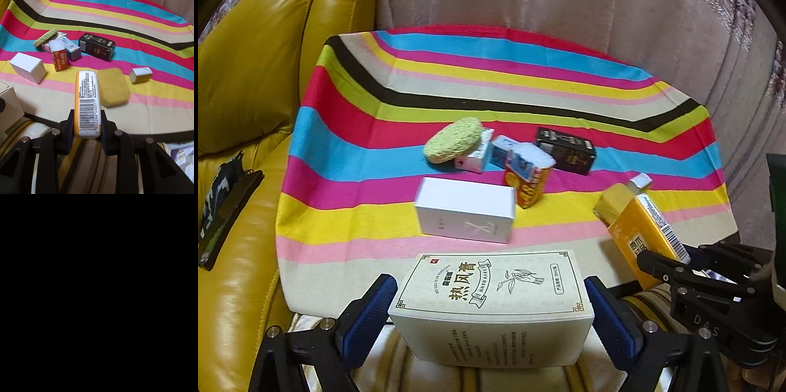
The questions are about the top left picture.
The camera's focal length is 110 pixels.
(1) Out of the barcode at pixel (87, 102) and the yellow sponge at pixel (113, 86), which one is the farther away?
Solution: yellow sponge
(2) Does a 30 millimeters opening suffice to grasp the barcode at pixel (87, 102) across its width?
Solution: yes
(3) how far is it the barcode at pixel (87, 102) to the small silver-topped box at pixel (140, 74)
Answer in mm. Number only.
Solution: 143
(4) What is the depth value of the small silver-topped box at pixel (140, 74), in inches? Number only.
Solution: 7.6
